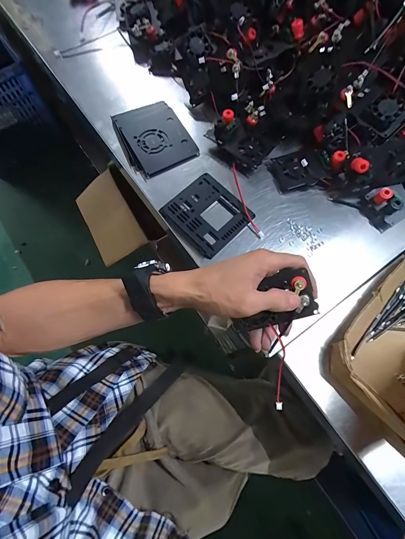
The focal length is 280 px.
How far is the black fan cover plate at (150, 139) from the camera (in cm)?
42.1
